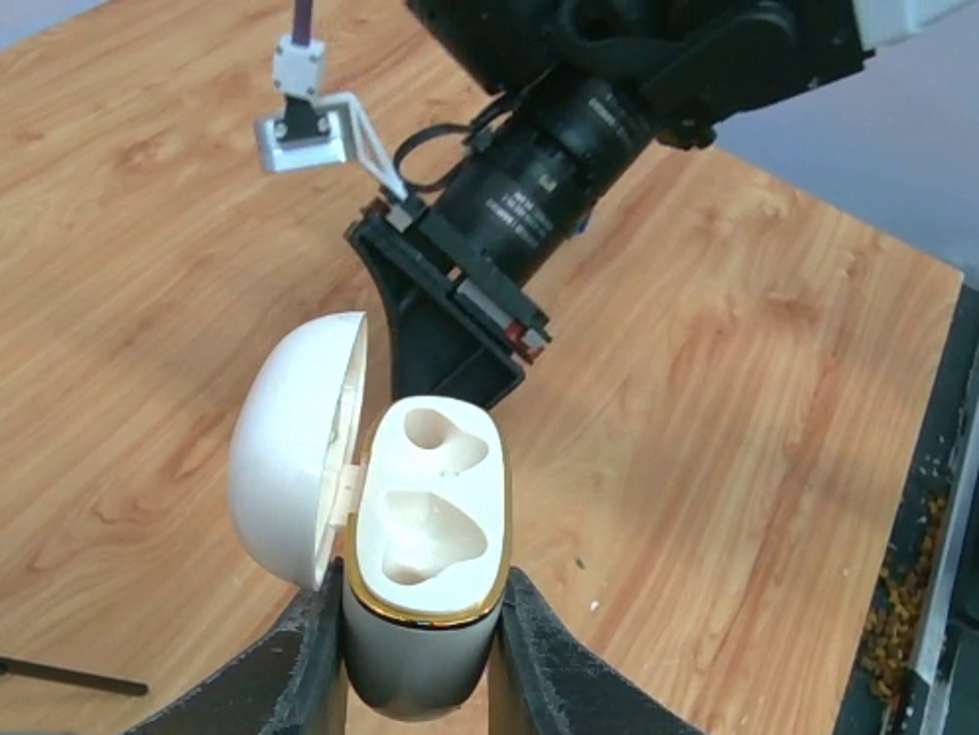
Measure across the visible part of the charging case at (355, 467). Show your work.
Real span ≈ 4.9 cm
Endpoints: (269, 357), (490, 639)
Span in pixels = √((490 - 269)² + (639 - 357)²) = 358 px
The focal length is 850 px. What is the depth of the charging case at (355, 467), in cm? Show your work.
Distance from the camera = focal length × real span / span in pixels = 850 × 4.9 / 358 = 11.6 cm
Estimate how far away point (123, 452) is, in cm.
45.0
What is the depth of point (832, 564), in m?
0.501
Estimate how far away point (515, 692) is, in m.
0.096
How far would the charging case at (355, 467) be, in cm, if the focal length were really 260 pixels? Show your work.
Distance from the camera = focal length × real span / span in pixels = 260 × 4.9 / 358 = 3.6 cm
